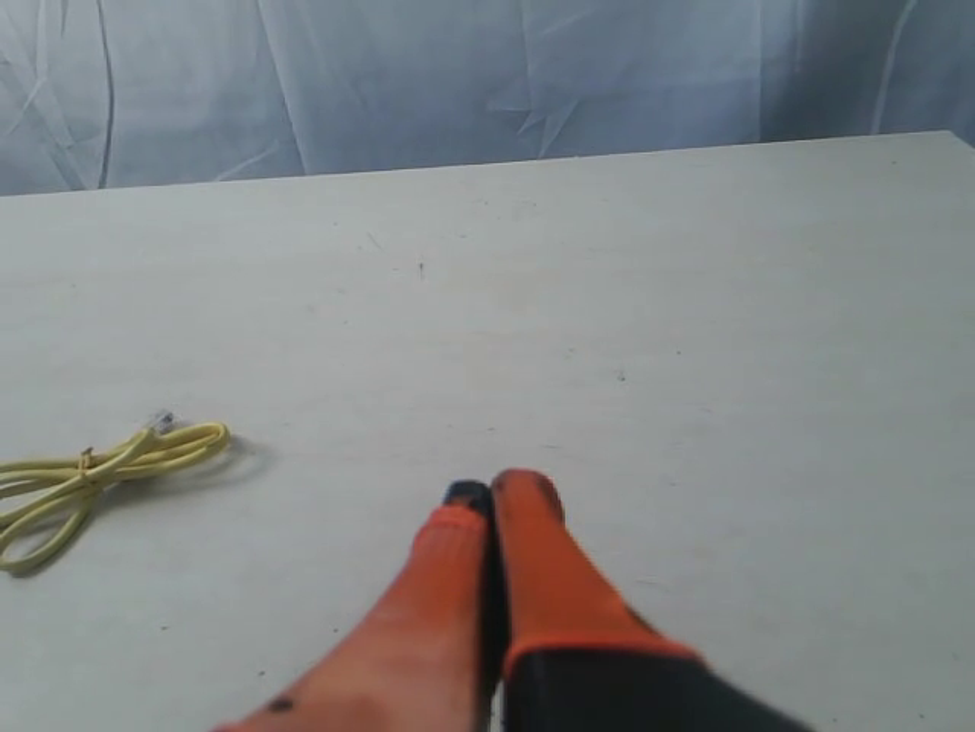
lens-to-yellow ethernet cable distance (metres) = 0.357
